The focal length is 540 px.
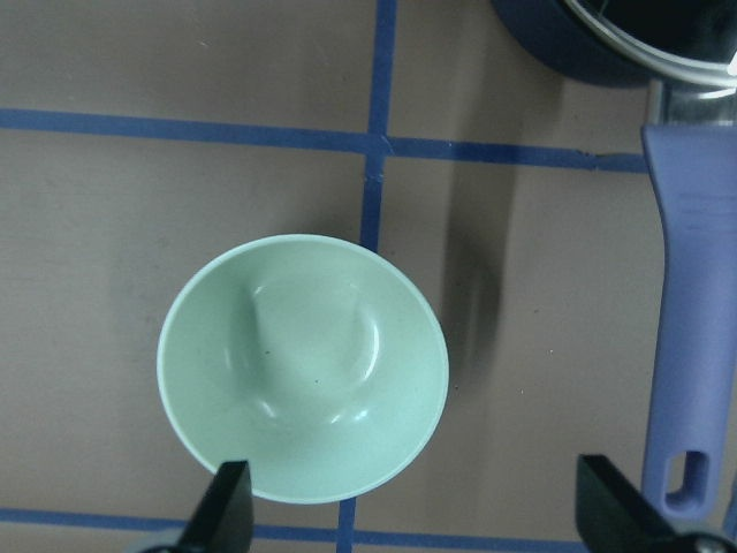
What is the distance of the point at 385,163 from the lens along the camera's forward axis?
277 millimetres

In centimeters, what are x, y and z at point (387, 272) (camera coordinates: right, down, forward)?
(0.7, -0.2, 23.4)

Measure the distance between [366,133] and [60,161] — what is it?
0.524ft

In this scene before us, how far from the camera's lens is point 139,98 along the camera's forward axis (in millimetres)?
270

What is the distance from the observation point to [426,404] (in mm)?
256

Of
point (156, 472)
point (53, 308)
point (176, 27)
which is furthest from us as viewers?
point (156, 472)

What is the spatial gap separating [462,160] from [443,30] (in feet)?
0.21

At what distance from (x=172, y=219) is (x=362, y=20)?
14.1 centimetres

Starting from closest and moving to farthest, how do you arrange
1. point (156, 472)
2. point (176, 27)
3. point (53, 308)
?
point (176, 27), point (53, 308), point (156, 472)

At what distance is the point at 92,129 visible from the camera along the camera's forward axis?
274mm

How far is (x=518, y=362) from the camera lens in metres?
0.30

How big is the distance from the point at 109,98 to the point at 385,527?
11.36 inches

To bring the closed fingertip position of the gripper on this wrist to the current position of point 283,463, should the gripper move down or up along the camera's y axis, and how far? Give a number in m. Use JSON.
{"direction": "down", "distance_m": 0.038}

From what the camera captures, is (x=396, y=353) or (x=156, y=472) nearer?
(x=396, y=353)

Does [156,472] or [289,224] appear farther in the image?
[156,472]

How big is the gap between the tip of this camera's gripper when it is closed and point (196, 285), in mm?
128

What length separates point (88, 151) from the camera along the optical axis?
276mm

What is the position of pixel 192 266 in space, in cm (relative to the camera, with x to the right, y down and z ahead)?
(-9.7, -0.5, 29.1)

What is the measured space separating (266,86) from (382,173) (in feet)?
0.24

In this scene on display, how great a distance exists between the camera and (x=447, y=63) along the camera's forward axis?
0.27m

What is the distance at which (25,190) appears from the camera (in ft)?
0.92

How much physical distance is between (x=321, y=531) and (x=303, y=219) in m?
0.20

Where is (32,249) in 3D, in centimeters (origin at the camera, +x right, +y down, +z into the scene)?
(-18.3, -1.5, 28.9)

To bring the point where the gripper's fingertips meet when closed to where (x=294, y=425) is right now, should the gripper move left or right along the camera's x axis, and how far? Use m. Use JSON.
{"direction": "left", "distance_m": 0.053}

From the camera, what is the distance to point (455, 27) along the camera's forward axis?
0.26m

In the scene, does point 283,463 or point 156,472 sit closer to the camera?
point 283,463

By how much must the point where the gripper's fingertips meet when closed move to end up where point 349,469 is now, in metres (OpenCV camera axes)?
(-0.023, 0.040, 0.111)
